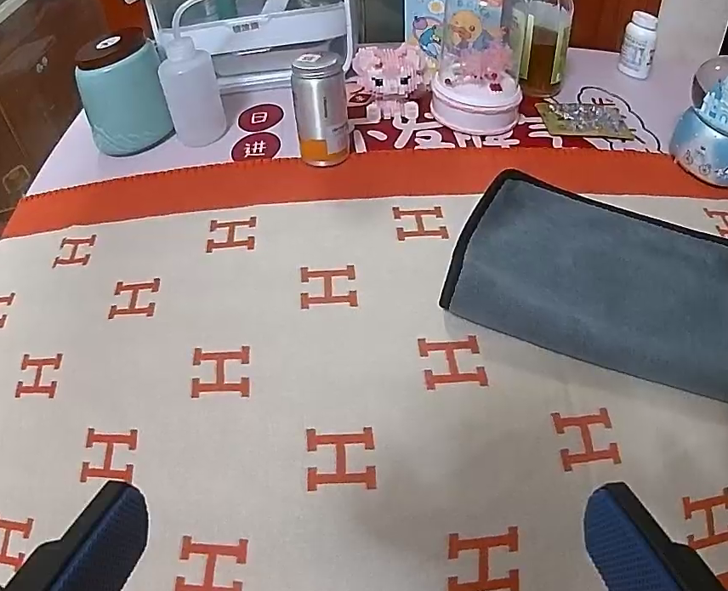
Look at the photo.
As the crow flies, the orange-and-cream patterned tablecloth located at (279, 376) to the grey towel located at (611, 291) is 0.279 m.
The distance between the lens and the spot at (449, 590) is 0.279 m.
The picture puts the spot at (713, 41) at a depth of 0.705 m.
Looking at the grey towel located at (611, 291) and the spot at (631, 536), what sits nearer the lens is the spot at (631, 536).
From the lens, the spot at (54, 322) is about 0.423 m away.
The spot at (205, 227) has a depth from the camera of 0.485 m.
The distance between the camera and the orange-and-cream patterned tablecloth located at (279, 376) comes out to 0.380 m.
